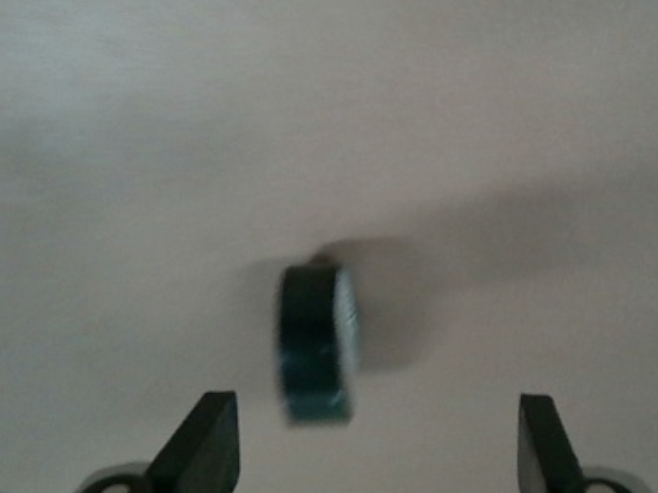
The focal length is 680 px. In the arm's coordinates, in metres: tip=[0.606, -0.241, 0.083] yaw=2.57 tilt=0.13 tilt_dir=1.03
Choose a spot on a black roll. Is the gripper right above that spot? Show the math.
Black roll: pixel (317, 344)
Spot straight below the gripper: (389, 317)
Gap right in the picture ≈ -0.019 m
Gap up in the picture ≈ 0.011 m (measured in the arm's xy plane; from this camera angle, the point appears below the landing spot)
Picture right, in the arm's axes = (cos(yaw), sin(yaw)) = (cos(2.57), sin(2.57)) = (-0.841, 0.541)
Picture up, in the arm's axes = (-sin(yaw), cos(yaw)) = (-0.541, -0.841)
Move = gap right × picture right + gap up × picture up = -0.019 × (-0.841, 0.541) + 0.011 × (-0.541, -0.841) = (0.010, -0.020) m
New position = tip + move = (0.606, -0.241) + (0.010, -0.020) = (0.616, -0.261) m
Distance to move = √(0.010² + (-0.020)²) = 0.022 m
Lined up (within 0.02 m)? 0.022 ≥ 0.02, so no
